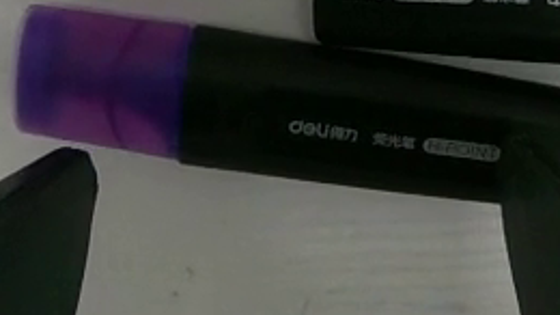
Question: Let's figure out how wide the purple cap is. Answer in a sentence.
Answer: The real width of the purple cap is roughly 1.3 inches.

Question: From where this photo was taken, how far away is the purple-capped highlighter? Answer in a sentence.
Answer: In camera coordinates, the purple-capped highlighter has a depth of 6.1 inches.

